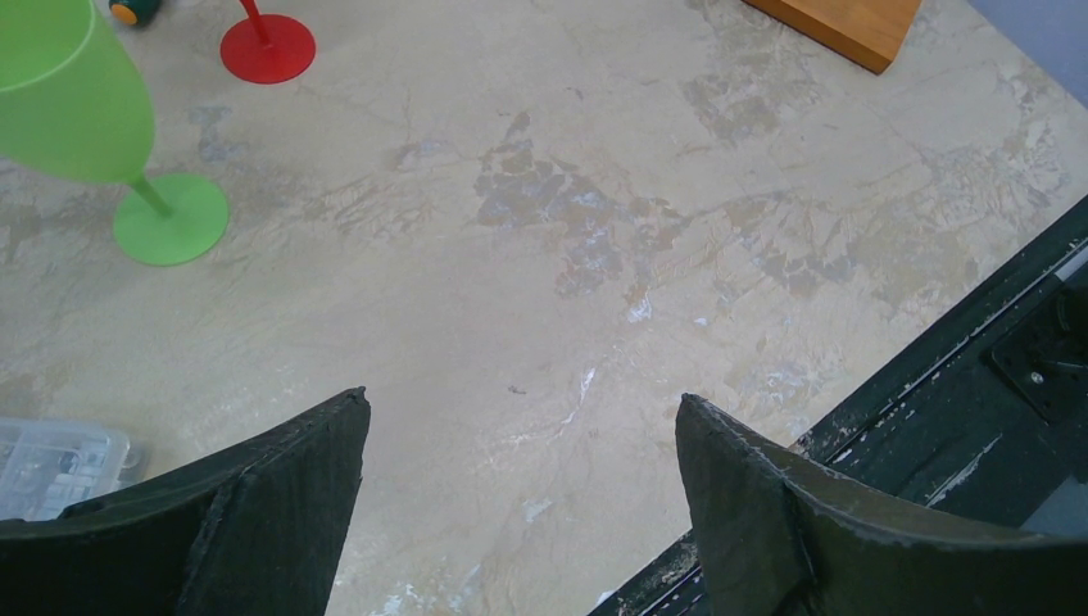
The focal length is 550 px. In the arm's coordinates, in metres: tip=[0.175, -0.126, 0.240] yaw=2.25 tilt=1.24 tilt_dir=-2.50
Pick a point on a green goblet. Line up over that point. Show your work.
Green goblet: at (77, 114)
Going straight down, the gripper lands at: (496, 486)
Offset right in the image ≈ -0.207 m
Offset up in the image ≈ 0.150 m
Image right, in the arm's axes = (cos(yaw), sin(yaw)) = (cos(2.25), sin(2.25)) = (-0.628, 0.778)
Image up, in the arm's axes = (-sin(yaw), cos(yaw)) = (-0.778, -0.628)
Move = offset right × image right + offset up × image up = -0.207 × (-0.628, 0.778) + 0.150 × (-0.778, -0.628) = (0.013, -0.255) m
Goal = tip + move = (0.175, -0.126) + (0.013, -0.255) = (0.188, -0.381) m
Distance to move = √(0.013² + (-0.255)²) = 0.255 m
Lined up before the move (within 0.02 m)? 0.255 ≥ 0.02, so no
